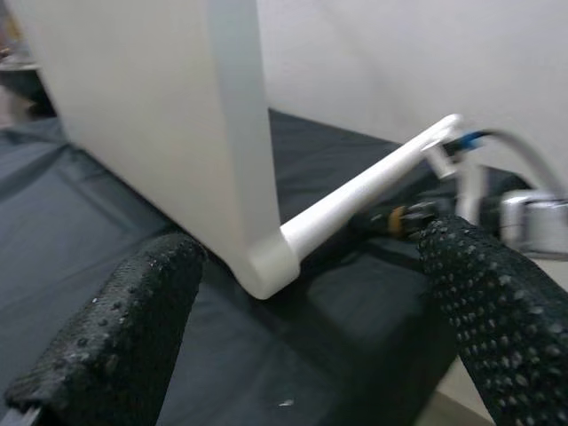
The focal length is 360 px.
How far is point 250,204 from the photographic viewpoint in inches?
10.72

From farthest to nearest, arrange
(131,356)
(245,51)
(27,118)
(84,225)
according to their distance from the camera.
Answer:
(27,118) → (84,225) → (245,51) → (131,356)

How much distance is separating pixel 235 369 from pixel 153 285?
218 millimetres

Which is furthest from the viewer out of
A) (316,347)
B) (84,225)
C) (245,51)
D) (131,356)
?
(84,225)

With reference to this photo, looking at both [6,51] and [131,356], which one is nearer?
[131,356]

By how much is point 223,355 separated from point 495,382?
0.236 m

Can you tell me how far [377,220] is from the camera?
1.286ft

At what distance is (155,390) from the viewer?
0.226 ft

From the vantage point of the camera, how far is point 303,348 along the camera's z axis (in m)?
0.279

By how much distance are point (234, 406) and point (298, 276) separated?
0.446ft

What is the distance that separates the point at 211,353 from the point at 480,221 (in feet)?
0.869

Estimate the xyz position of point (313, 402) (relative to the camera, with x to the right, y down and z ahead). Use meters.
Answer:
(0.018, 0.129, 0.244)

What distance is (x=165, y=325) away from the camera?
0.074m

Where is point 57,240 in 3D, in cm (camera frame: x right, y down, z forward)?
(-25.8, 3.2, 40.3)

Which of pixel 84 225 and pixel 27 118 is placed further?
pixel 27 118

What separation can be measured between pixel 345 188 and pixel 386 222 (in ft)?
0.188

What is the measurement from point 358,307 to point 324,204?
108 mm

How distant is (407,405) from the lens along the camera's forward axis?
29.7 cm

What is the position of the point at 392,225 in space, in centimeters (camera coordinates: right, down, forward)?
(11.4, 1.5, 38.7)

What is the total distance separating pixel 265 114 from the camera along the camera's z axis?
24.3 centimetres

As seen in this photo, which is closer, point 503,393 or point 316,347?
point 503,393

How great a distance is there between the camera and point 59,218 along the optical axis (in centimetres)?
44.2

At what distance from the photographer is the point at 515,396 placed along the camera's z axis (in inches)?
2.55
